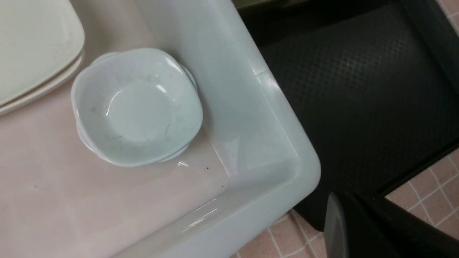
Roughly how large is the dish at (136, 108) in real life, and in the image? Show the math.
Real size ~ 12.9 cm
Edges: (75, 119), (197, 95)
Size in pixels = sqrt((197 - 75)**2 + (119 - 95)**2) = 124 px
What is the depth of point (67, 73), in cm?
35.8
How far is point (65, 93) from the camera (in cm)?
37.7
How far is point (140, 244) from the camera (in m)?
0.345
